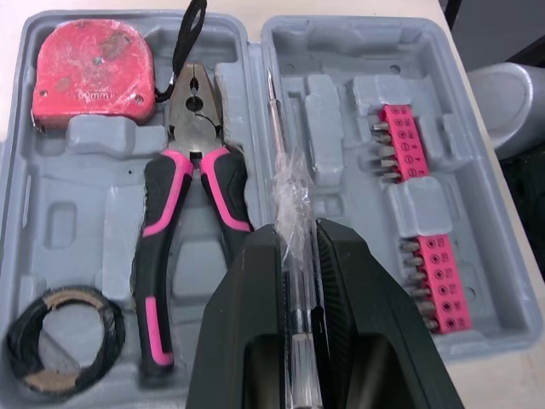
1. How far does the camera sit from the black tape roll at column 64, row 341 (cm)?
Roughly 14.5 cm from the viewpoint.
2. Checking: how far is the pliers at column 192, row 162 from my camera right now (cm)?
Roughly 17.2 cm.
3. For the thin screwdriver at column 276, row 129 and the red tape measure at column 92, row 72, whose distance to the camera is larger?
The red tape measure is the farther one.
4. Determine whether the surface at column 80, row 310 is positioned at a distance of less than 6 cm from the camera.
no
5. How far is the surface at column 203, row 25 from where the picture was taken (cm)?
Estimated at 19.2 cm.
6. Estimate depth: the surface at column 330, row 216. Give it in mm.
The depth is 172 mm.
